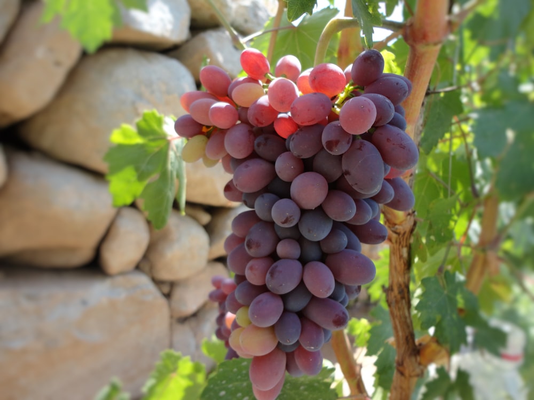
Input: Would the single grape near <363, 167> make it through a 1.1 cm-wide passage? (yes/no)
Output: no
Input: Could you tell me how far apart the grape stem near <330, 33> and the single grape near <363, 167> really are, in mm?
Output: 81
